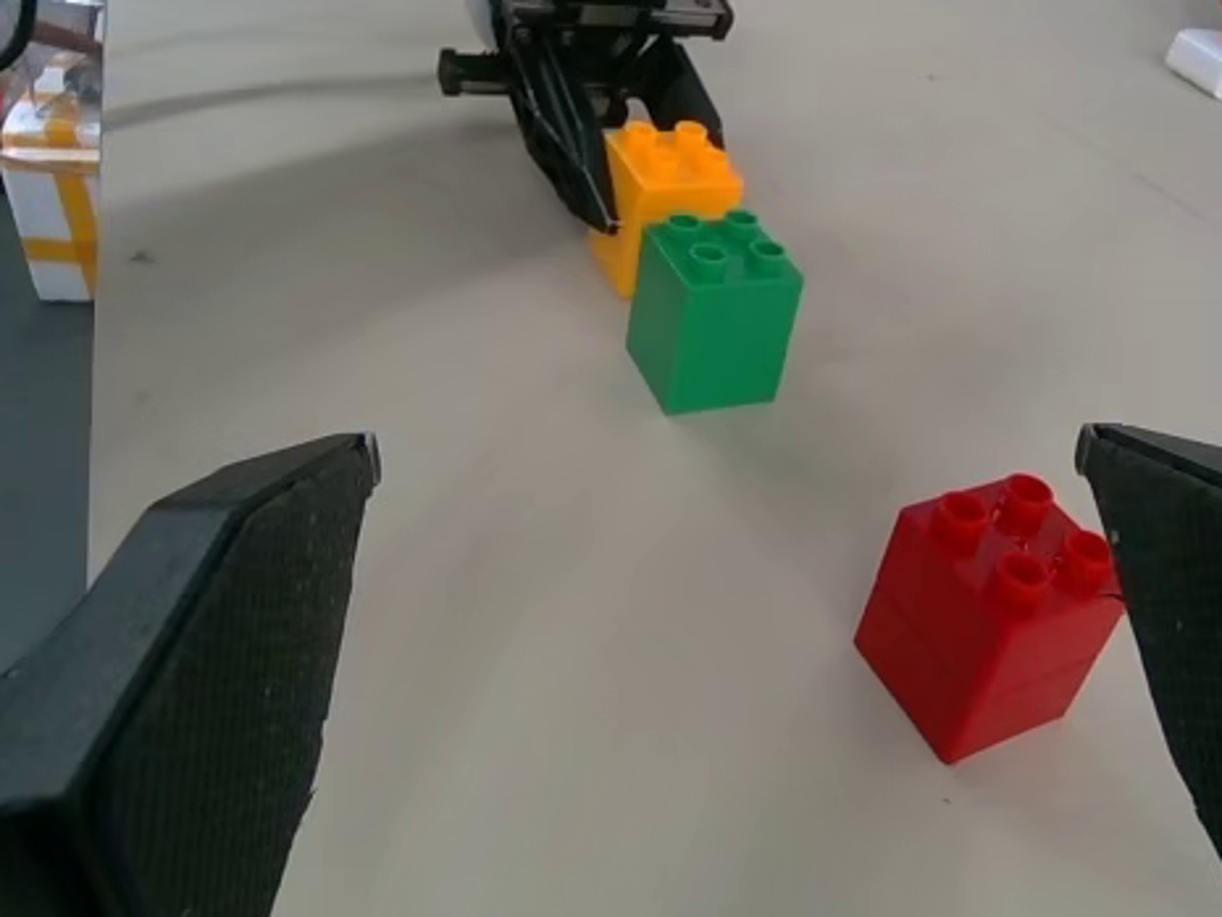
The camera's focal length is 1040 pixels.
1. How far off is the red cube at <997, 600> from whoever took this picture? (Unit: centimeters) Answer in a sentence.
The camera is separated from the red cube at <997, 600> by 17.9 cm.
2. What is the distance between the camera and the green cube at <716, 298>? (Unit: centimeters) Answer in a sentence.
The camera sees the green cube at <716, 298> at a depth of 25.0 cm.
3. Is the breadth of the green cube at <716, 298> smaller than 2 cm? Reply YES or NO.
NO
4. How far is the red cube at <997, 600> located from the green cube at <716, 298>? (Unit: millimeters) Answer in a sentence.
The vector from the red cube at <997, 600> to the green cube at <716, 298> has a length of 103 mm.
